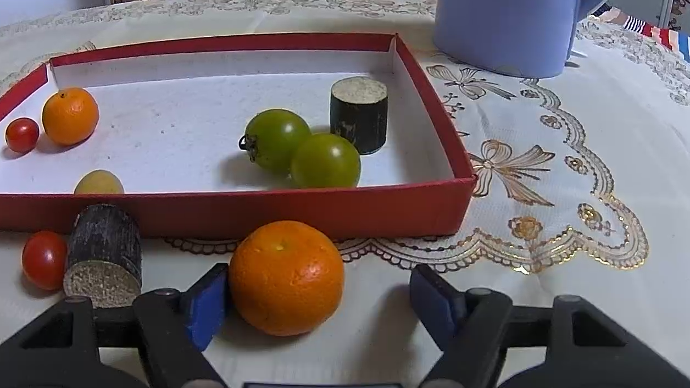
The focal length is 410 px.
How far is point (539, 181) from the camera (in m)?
0.218
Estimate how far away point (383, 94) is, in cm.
22.5
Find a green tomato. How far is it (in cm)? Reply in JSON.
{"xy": [326, 160], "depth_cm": 18.7}
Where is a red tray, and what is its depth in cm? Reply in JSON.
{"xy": [176, 103], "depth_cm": 29.1}
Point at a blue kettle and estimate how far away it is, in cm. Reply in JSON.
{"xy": [512, 4], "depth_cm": 32.2}
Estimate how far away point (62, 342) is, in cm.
7.4
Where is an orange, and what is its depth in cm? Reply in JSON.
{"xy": [286, 270], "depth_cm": 11.9}
